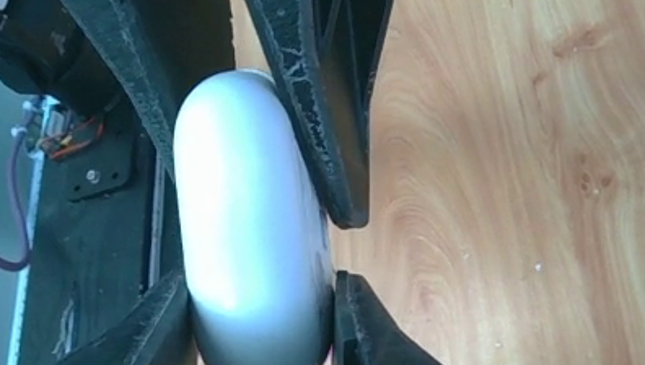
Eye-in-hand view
The actual distance between the spot at (183, 77) and the spot at (183, 186) is close to 29 mm.
The z-distance from the camera to the spot at (144, 0) is 139 mm.
The distance from the camera to the spot at (21, 339) is 533 mm.
In this image, the depth of the spot at (183, 77) is roughly 149 mm.
Measured from the camera, the spot at (466, 264) is 401 mm away.
The camera sees the spot at (183, 186) at a depth of 133 mm.
